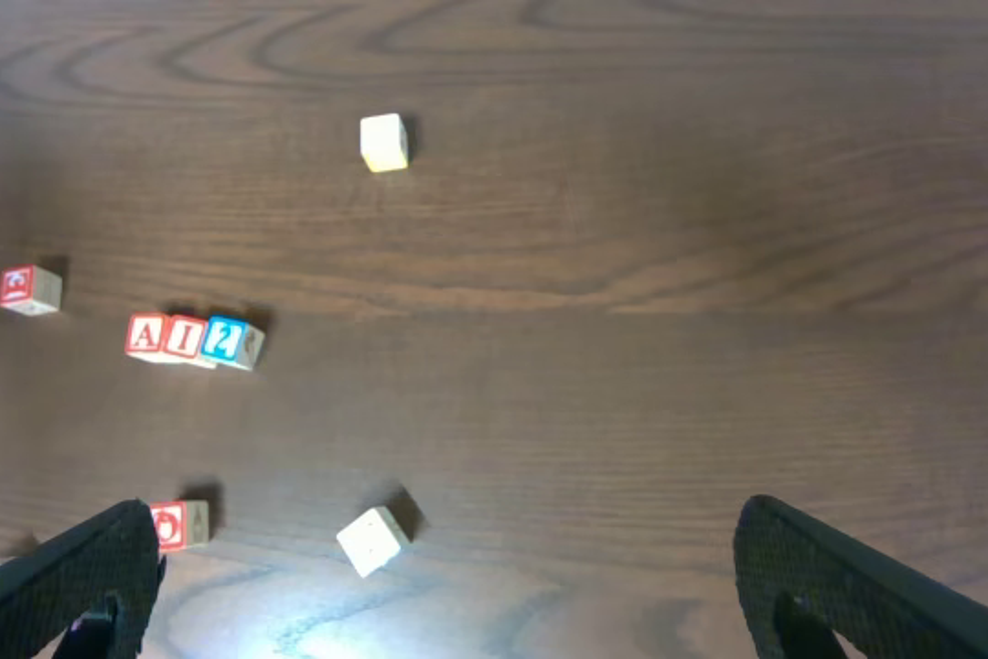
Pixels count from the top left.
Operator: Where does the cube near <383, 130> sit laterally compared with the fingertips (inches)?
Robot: left 1.7
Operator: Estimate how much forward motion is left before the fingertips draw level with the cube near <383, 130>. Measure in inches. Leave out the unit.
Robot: 15.6
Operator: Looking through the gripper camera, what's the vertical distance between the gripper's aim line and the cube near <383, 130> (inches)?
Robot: up 0.8
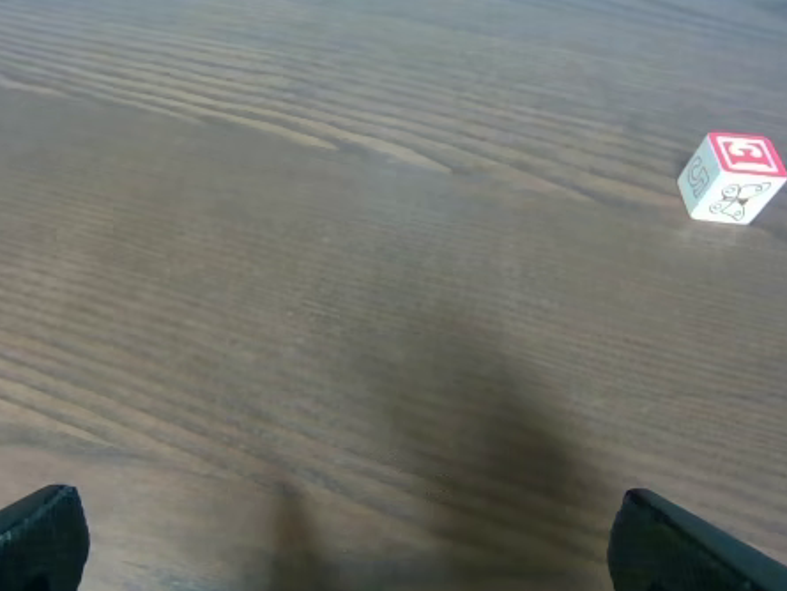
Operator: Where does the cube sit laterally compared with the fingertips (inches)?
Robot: right 7.0
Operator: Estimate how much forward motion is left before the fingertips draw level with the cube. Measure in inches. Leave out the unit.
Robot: 7.5
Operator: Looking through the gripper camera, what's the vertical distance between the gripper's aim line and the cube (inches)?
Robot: up 0.6
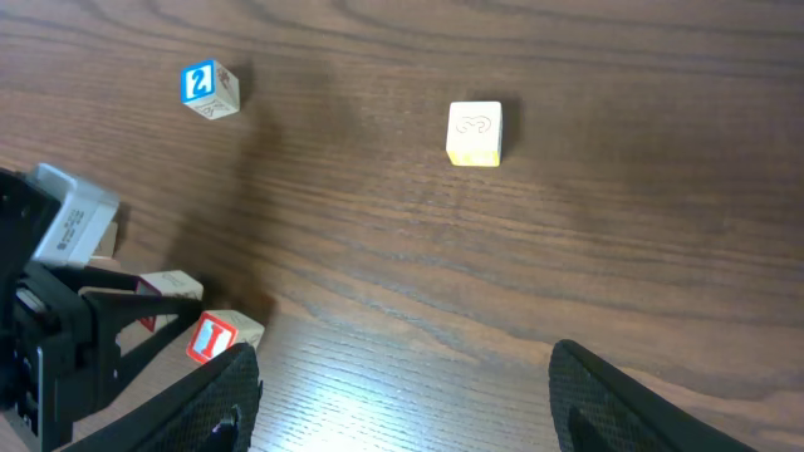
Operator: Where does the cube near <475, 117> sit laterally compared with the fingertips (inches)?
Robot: right 1.7
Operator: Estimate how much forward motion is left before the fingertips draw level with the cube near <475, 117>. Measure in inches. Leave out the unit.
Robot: 6.7
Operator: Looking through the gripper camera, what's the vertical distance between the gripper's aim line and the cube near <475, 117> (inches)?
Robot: up 1.1
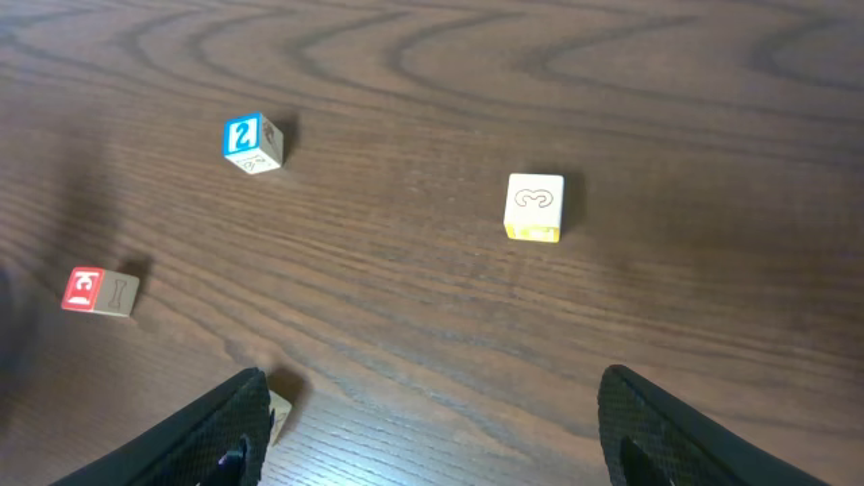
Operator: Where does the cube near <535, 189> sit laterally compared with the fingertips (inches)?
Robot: right 2.3
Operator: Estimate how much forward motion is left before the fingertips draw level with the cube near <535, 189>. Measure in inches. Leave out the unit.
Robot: 6.3
